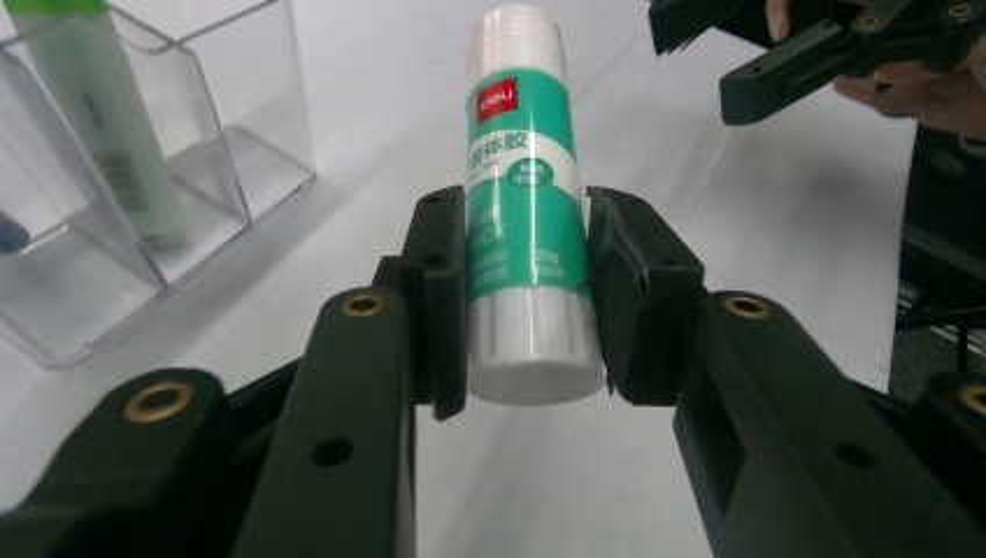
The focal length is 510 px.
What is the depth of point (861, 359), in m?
0.227
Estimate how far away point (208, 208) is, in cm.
18.9
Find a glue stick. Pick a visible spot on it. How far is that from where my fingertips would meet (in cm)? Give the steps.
Where the fingertips would meet: at (515, 257), depth ≈ 10.8 cm
Glue stick: at (536, 366), depth ≈ 8.1 cm
Ahead = object depth - fingertip depth = 8.1 - 10.8 = -2.7 cm
Right of the fingertips ≈ 0.2 cm
Down from the fingertips ≈ 1.9 cm
Total distance = √(ahead² + right² + down²) = √((-2.7)² + 0.2² + 1.9²) = 3.3 cm
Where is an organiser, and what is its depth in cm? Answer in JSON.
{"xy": [96, 256], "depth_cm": 19.4}
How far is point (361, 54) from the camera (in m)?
0.301
